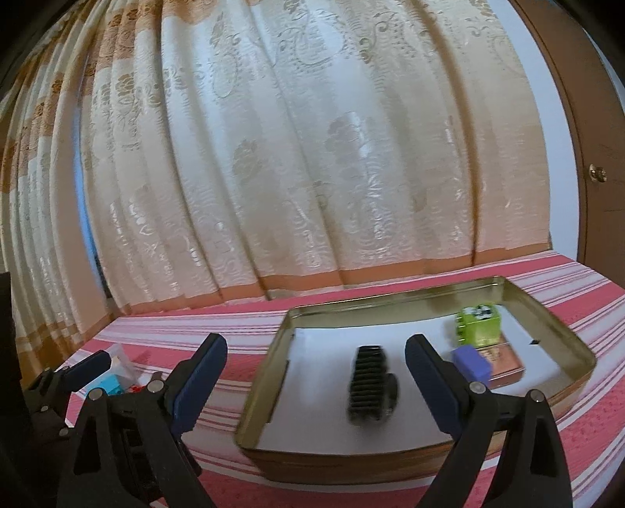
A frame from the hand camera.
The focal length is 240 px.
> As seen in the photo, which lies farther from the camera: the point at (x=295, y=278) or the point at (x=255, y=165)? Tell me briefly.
That's the point at (x=295, y=278).
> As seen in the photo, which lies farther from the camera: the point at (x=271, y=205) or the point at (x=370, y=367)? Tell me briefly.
That's the point at (x=271, y=205).
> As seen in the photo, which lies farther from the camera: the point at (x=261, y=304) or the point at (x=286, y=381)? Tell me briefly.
That's the point at (x=261, y=304).
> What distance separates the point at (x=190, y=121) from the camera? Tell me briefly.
The point at (x=190, y=121) sits about 13.0 in away.
